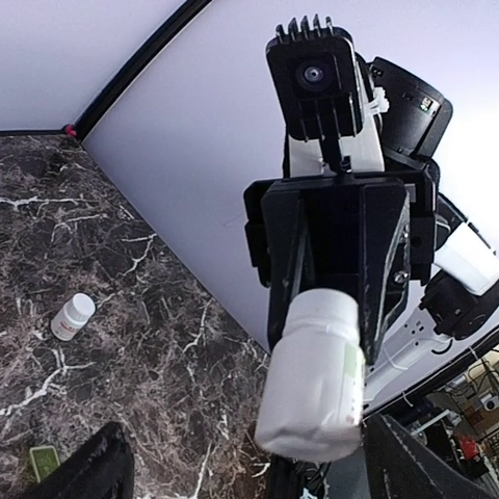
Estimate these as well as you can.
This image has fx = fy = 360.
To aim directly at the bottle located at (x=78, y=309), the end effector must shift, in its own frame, down.
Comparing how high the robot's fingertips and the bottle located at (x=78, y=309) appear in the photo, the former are lower.
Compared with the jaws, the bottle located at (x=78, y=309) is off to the left.
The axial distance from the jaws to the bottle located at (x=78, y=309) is 23.6 centimeters.
